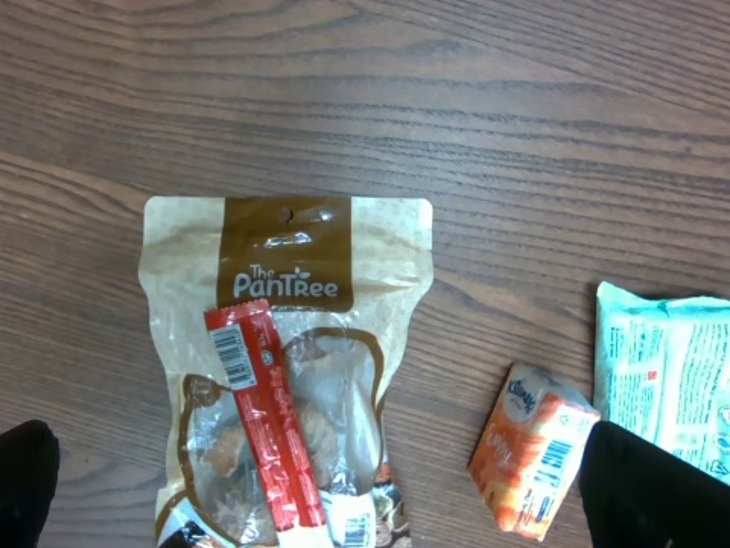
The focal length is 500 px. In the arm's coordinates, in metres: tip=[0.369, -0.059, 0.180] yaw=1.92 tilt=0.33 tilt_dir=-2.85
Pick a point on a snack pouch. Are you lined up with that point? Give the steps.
Snack pouch: pixel (672, 341)
Going straight down, the gripper lands at: (304, 300)
Gap right in the image ~ 0.194 m
Gap up in the image ~ -0.022 m
Image right, in the arm's axes = (cos(yaw), sin(yaw)) = (cos(1.92), sin(1.92)) = (-0.342, 0.940)
Image up, in the arm's axes = (-sin(yaw), cos(yaw)) = (-0.940, -0.342)
Move = gap right * image right + gap up * image up = 0.194 * (-0.342, 0.940) + (-0.022) * (-0.940, -0.342) = (-0.046, 0.190) m
Goal = tip + move = (0.369, -0.059) + (-0.046, 0.190) = (0.323, 0.131) m
Distance to move = sqrt((-0.046)**2 + 0.190**2) = 0.195 m
Lined up (within 0.02 m)? 0.195 >= 0.02, so no
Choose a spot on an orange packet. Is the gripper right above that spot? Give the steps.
Orange packet: pixel (525, 463)
Going straight down, the gripper lands at: (304, 300)
Gap right in the image ~ 0.110 m
Gap up in the image ~ -0.078 m
Image right, in the arm's axes = (cos(yaw), sin(yaw)) = (cos(1.92), sin(1.92)) = (-0.342, 0.940)
Image up, in the arm's axes = (-sin(yaw), cos(yaw)) = (-0.940, -0.342)
Move = gap right * image right + gap up * image up = 0.110 * (-0.342, 0.940) + (-0.078) * (-0.940, -0.342) = (0.036, 0.130) m
Goal = tip + move = (0.369, -0.059) + (0.036, 0.130) = (0.405, 0.071) m
Distance to move = sqrt(0.036**2 + 0.130**2) = 0.135 m
Lined up (within 0.02 m)? 0.135 >= 0.02, so no
